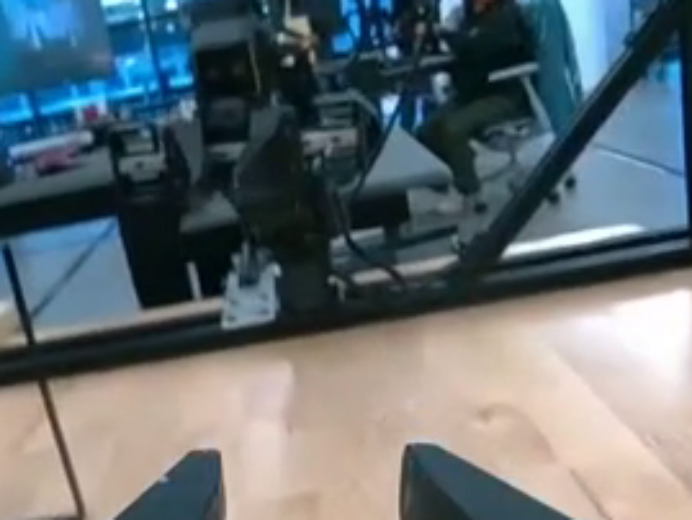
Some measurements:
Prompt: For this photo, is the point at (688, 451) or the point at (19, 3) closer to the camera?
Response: the point at (688, 451)

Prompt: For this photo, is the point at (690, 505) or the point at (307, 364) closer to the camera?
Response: the point at (690, 505)

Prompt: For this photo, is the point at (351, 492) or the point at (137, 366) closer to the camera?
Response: the point at (351, 492)

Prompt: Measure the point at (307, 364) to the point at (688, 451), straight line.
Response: 12.3 in

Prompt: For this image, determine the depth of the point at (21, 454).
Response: 23.5 in

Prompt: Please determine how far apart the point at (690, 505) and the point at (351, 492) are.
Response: 6.9 in

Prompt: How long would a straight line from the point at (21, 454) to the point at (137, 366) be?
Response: 6.9 in

